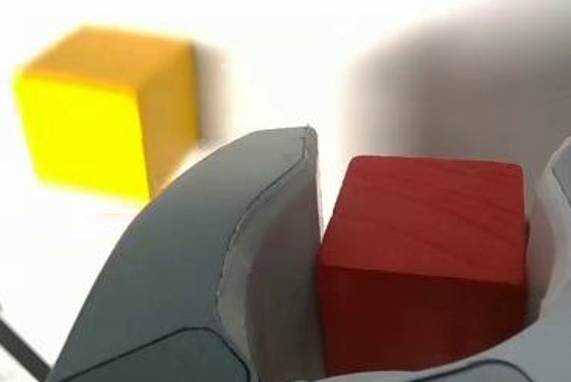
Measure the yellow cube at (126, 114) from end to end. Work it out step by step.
Actual size ≈ 5.7 cm
Edge pixels: (18, 99), (198, 125)
Size in pixels = sqrt((198 - 18)^2 + (125 - 99)^2) = 182 px
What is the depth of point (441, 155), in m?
0.201
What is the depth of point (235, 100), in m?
0.208
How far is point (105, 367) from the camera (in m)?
0.073
